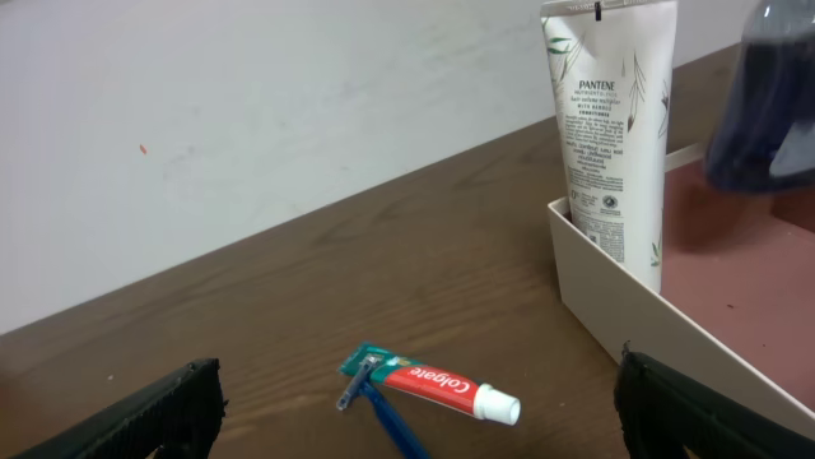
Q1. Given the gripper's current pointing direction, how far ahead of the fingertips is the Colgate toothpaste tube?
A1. 148mm

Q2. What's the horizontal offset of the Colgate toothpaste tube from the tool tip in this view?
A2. left: 7mm

